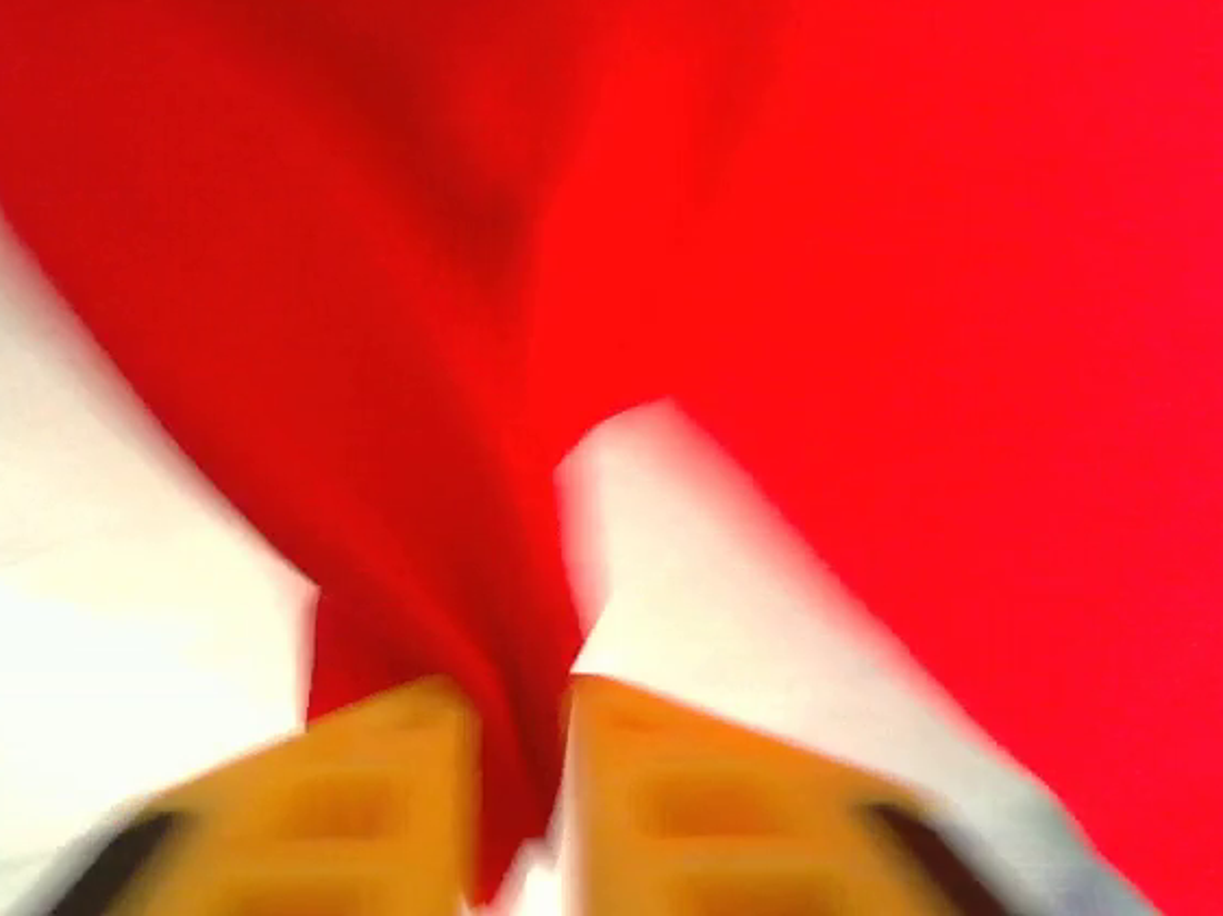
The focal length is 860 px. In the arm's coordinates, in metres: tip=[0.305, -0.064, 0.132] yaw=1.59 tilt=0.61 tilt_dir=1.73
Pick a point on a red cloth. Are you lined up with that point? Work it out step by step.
Red cloth: pixel (408, 175)
Spot straight below the gripper: (253, 451)
Error right in the image ~ 0.033 m
Error up in the image ~ 0.047 m
Image right, in the arm's axes = (cos(yaw), sin(yaw)) = (cos(1.59), sin(1.59)) = (-0.019, 1.000)
Image up, in the arm's axes = (-sin(yaw), cos(yaw)) = (-1.000, -0.019)
Move = error right * image right + error up * image up = 0.033 * (-0.019, 1.000) + 0.047 * (-1.000, -0.019) = (-0.048, 0.032) m
New position = tip + move = (0.305, -0.064) + (-0.048, 0.032) = (0.257, -0.032) m
Distance to move = sqrt((-0.048)**2 + 0.032**2) = 0.058 m
Lined up (within 0.02 m)? 0.058 >= 0.02, so no
